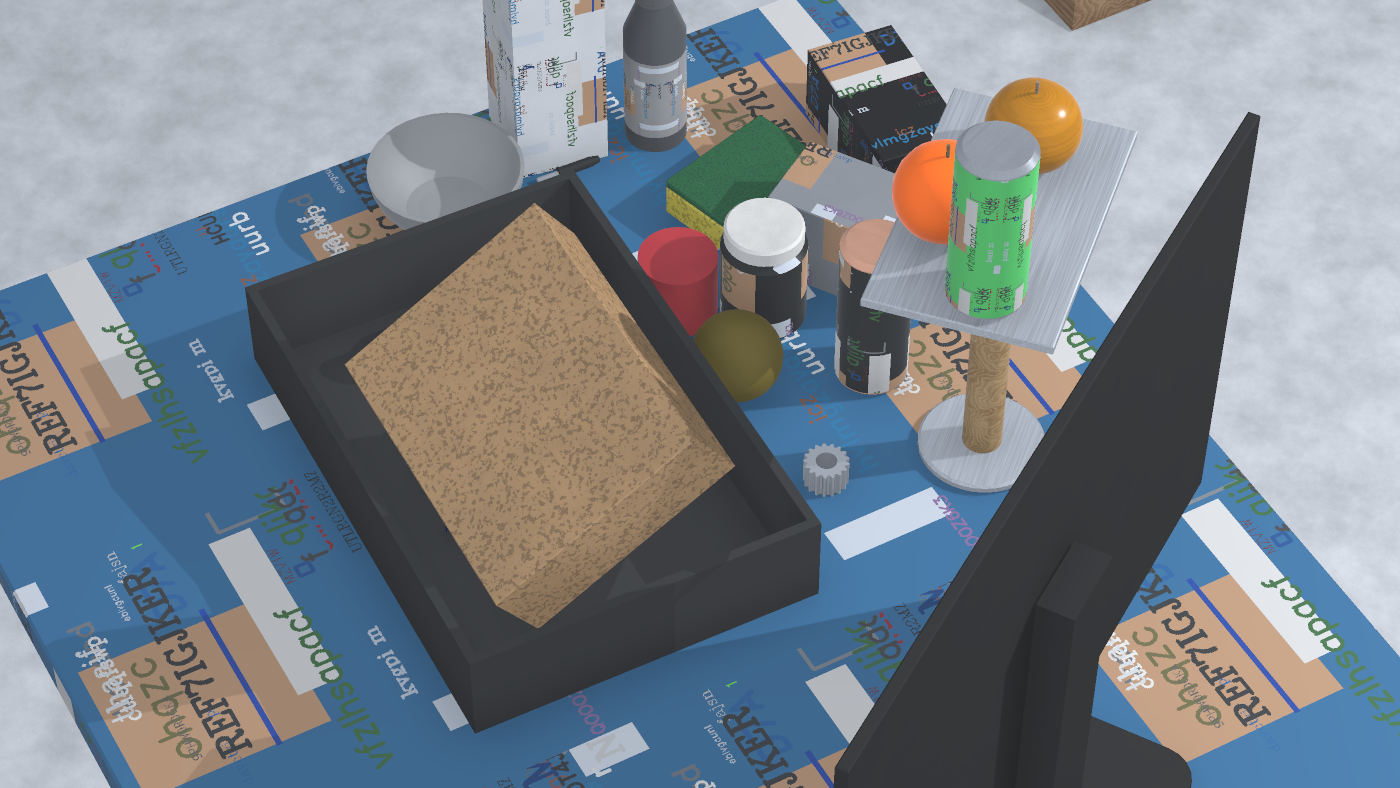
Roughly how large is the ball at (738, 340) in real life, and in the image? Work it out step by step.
Real size ≈ 6.4 cm
Opposite edges: (719, 313), (770, 387)
Size in the image = sqrt((770 - 719)^2 + (387 - 313)^2) = 90 px
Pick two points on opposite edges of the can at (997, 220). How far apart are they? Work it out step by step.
Real size ≈ 5.3 cm
Opposite edges: (950, 216), (1033, 223)
Size in the image = sqrt((1033 - 950)^2 + (223 - 216)^2) = 83 px
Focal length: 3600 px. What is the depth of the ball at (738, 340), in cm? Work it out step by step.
Distance from the camera = focal length * real size / size in the image = 3600 * 6.4 / 90 = 256.0 cm
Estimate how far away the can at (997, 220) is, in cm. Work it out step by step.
Distance from the camera = focal length * real size / size in the image = 3600 * 5.3 / 83 = 229.9 cm
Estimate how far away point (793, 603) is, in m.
2.47
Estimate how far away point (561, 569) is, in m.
2.37
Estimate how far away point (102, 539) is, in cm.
250.6
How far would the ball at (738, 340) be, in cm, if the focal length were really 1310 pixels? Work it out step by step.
Distance from the camera = focal length * real size / size in the image = 1310 * 6.4 / 90 = 93.2 cm
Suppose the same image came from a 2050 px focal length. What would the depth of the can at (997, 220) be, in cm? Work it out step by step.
Distance from the camera = focal length * real size / size in the image = 2050 * 5.3 / 83 = 130.9 cm
